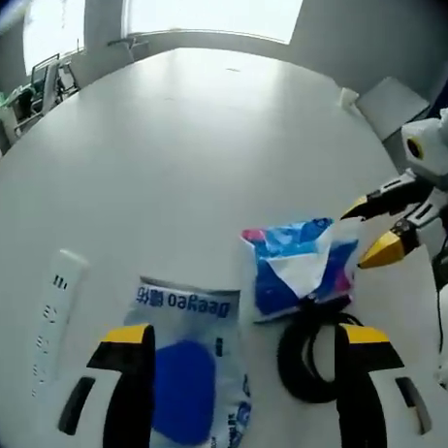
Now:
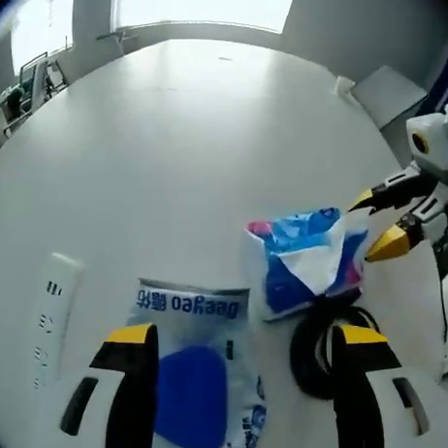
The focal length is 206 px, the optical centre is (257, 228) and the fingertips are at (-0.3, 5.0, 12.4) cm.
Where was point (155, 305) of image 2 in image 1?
[153, 302]
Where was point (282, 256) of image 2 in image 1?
[271, 261]
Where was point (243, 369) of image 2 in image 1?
[232, 367]
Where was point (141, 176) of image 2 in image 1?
[147, 181]
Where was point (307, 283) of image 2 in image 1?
[293, 288]
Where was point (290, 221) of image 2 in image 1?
[284, 230]
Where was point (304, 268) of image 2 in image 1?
[291, 273]
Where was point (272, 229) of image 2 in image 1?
[266, 236]
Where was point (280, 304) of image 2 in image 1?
[268, 307]
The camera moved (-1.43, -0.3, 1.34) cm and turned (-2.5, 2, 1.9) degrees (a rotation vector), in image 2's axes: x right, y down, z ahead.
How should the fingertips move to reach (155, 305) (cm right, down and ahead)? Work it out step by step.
Same point in image 1: (153, 302)
Lens distortion: too large to triangulate
Depth ≈ 17.1 cm
Right of the camera ≈ -9.7 cm
Down from the camera ≈ 7.4 cm
Offset = (right, down, depth) - fingertips = (-9.7, 7.4, 17.1) - (-0.3, 5.0, 12.4) = (-9.4, 2.4, 4.7) cm
Between the fingers? no
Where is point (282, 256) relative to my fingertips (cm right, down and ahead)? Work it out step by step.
Same point in image 1: (271, 261)
Lens distortion: small
Corrected for the turn = (271, 261) rotated by (2.5, -2, -1.9) degrees = (265, 251)
Shift in x = 265 - 282 = -17 px
Pixels from centre = 265 - 257 = 8 px
Depth = (focal length × move right - pixels from centre × move ahead) / shift = (206 × (-1.43) - 8 × 1.34) / (-17) = (-294.58 - 10.72) / (-17) = -305.3 / (-17) = 18.0 cm
Right of the camera = (x - centre x) × depth / focal length = (282 - 257) × 18.0 / 206 = 2.2 cm
Down from the camera = (y - centre y) × depth / focal length = (256 - 228) × 18.0 / 206 = 2.4 cm
Offset = (right, down, depth) - fingertips = (2.2, 2.4, 18.0) - (-0.3, 5.0, 12.4) = (2.5, -2.6, 5.6) cm
Between the fingers? no
